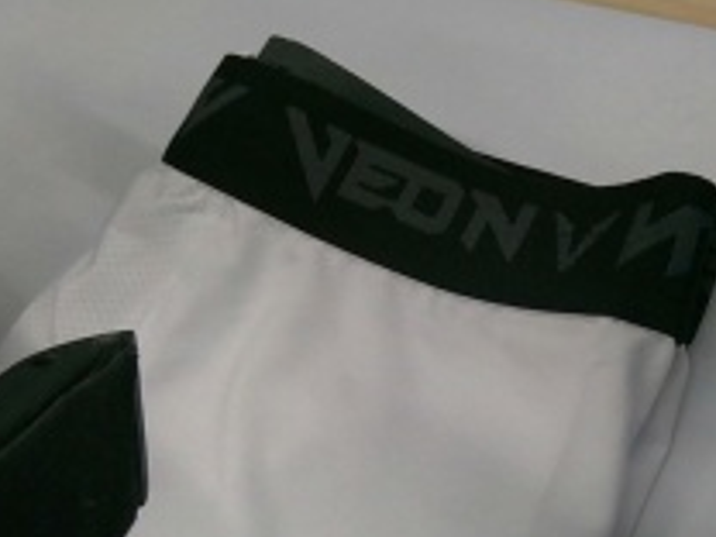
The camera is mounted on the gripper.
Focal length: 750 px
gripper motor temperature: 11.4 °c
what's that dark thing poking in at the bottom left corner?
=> probably a gripper finger
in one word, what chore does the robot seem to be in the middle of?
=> folding, maybe
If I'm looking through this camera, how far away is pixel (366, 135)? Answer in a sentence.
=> Its depth is about 7.7 in.
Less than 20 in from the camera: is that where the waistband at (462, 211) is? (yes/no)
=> Yes.
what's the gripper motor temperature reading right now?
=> 11.4 °c
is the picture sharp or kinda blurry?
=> it's a bit soft and blurry, with fairly dim light.
